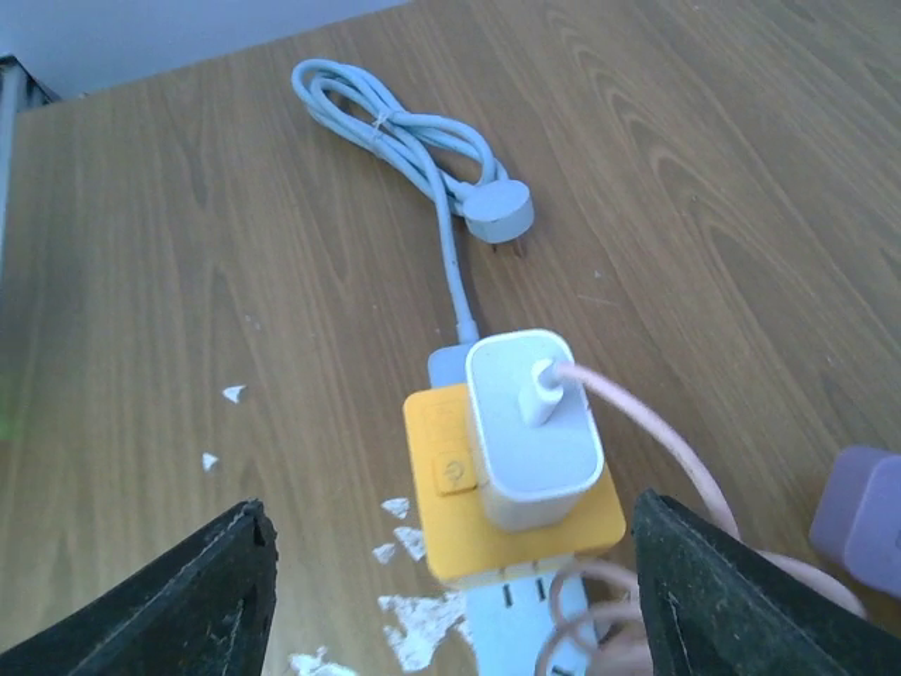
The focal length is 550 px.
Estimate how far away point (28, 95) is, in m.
0.45
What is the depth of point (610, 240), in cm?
31.1
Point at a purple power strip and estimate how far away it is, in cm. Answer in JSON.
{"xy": [855, 531], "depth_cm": 19.8}
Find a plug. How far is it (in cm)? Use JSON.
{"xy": [499, 211], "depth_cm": 28.4}
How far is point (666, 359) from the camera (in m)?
0.27
